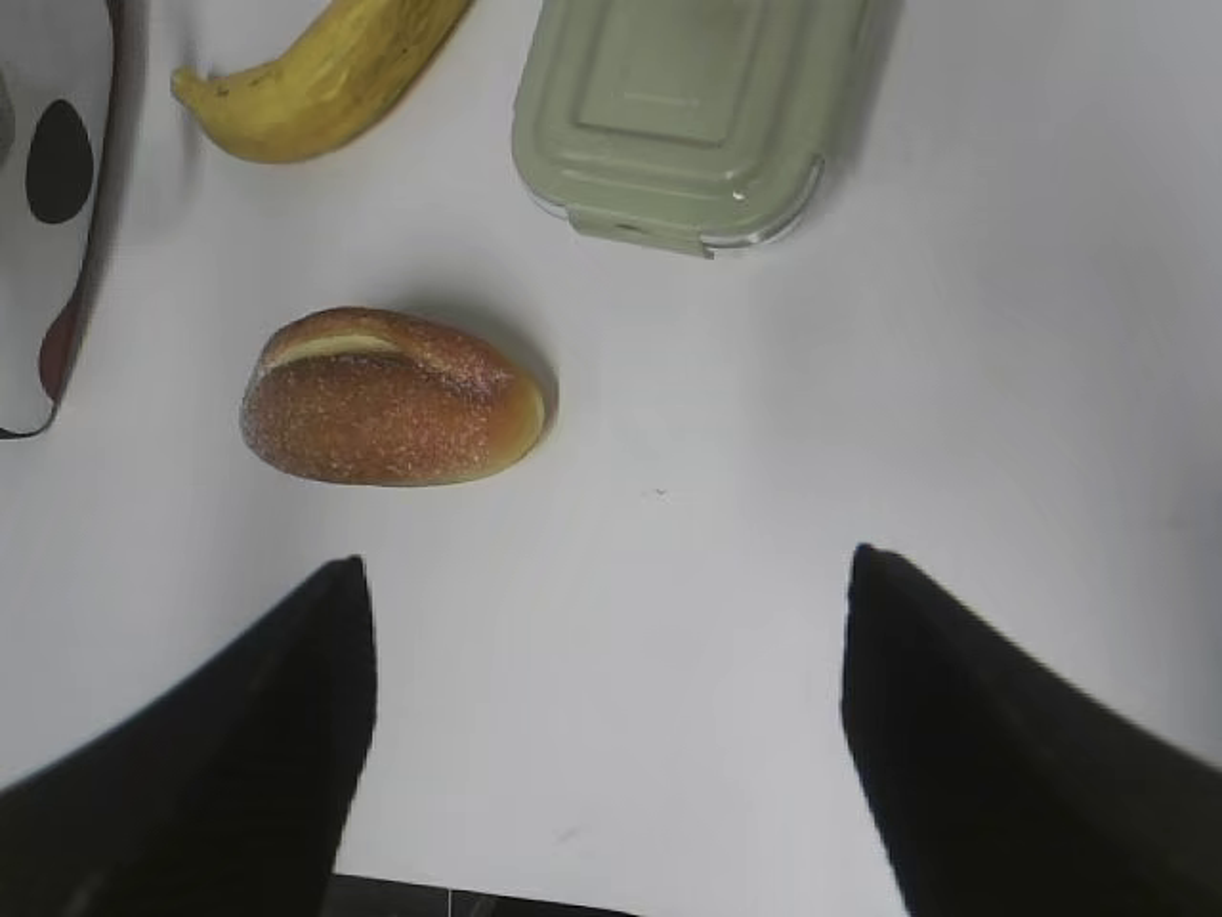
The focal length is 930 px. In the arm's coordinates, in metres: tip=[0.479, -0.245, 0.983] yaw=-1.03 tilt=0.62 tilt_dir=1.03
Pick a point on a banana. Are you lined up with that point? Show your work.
Banana: pixel (302, 104)
Going straight down, the gripper lands at: (785, 565)
Offset right in the picture ≈ -0.180 m
Offset up in the picture ≈ 0.177 m
Picture right, in the arm's axes = (cos(yaw), sin(yaw)) = (cos(-1.03), sin(-1.03)) = (0.515, -0.857)
Picture up, in the arm's axes = (-sin(yaw), cos(yaw)) = (0.857, 0.515)
Move = offset right · picture right + offset up · picture up = -0.180 · (0.515, -0.857) + 0.177 · (0.857, 0.515) = (0.059, 0.245) m
Goal = tip + move = (0.479, -0.245) + (0.059, 0.245) = (0.538, 0.000) m
Length of the move = √(0.059² + 0.245²) = 0.252 m
Lined up (within 0.02 m)? 0.252 ≥ 0.02, so no
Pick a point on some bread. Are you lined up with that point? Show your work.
Bread: pixel (363, 396)
Going straight down, the gripper lands at: (785, 565)
Offset right in the picture ≈ -0.130 m
Offset up in the picture ≈ 0.056 m
Picture right, in the arm's axes = (cos(yaw), sin(yaw)) = (cos(-1.03), sin(-1.03)) = (0.515, -0.857)
Picture up, in the arm's axes = (-sin(yaw), cos(yaw)) = (0.857, 0.515)
Move = offset right · picture right + offset up · picture up = -0.130 · (0.515, -0.857) + 0.056 · (0.857, 0.515) = (-0.019, 0.140) m
Goal = tip + move = (0.479, -0.245) + (-0.019, 0.140) = (0.460, -0.105) m
Length of the move = √((-0.019)² + 0.140²) = 0.141 m
Lined up (within 0.02 m)? 0.141 ≥ 0.02, so no
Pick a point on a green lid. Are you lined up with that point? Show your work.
Green lid: pixel (676, 119)
Going straight down, the gripper lands at: (785, 565)
Offset right in the picture ≈ -0.022 m
Offset up in the picture ≈ 0.132 m
Picture right, in the arm's axes = (cos(yaw), sin(yaw)) = (cos(-1.03), sin(-1.03)) = (0.515, -0.857)
Picture up, in the arm's axes = (-sin(yaw), cos(yaw)) = (0.857, 0.515)
Move = offset right · picture right + offset up · picture up = -0.022 · (0.515, -0.857) + 0.132 · (0.857, 0.515) = (0.102, 0.087) m
Goal = tip + move = (0.479, -0.245) + (0.102, 0.087) = (0.581, -0.158) m
Length of the move = √(0.102² + 0.087²) = 0.134 m
Lined up (within 0.02 m)? 0.134 ≥ 0.02, so no
